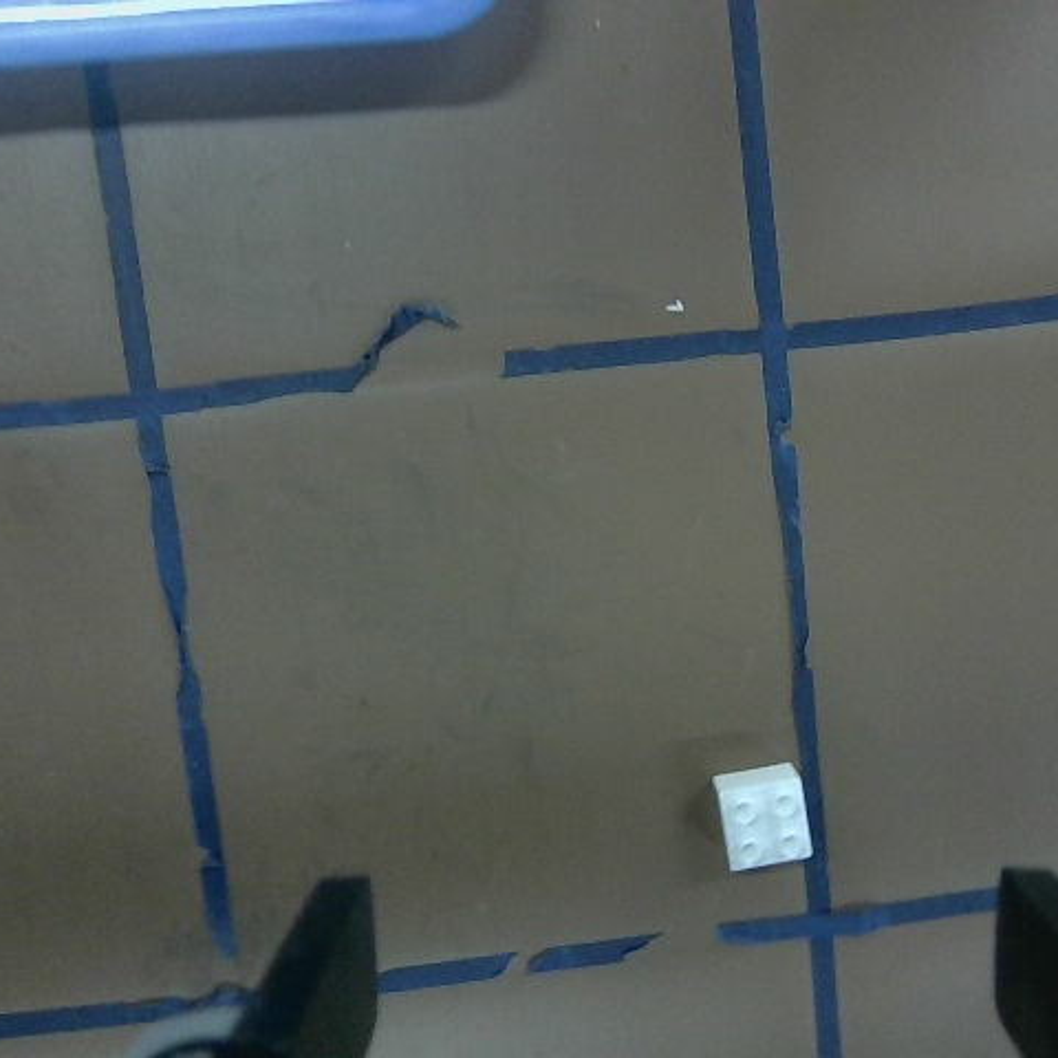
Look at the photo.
The block seen at column 763, row 799 has a width of 3 cm.
The depth of the block seen at column 763, row 799 is 39 cm.
